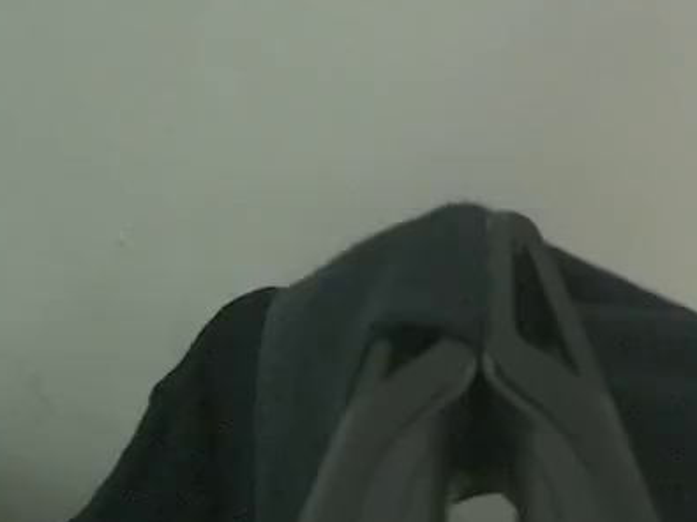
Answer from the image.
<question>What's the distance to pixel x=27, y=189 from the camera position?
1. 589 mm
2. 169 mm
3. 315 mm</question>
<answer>3</answer>
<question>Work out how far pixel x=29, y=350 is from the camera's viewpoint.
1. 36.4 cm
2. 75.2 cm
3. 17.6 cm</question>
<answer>1</answer>
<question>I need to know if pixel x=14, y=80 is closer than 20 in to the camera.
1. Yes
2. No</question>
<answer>1</answer>
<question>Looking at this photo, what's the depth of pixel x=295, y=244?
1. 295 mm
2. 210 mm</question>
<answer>1</answer>
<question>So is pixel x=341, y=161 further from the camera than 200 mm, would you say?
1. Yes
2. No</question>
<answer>1</answer>
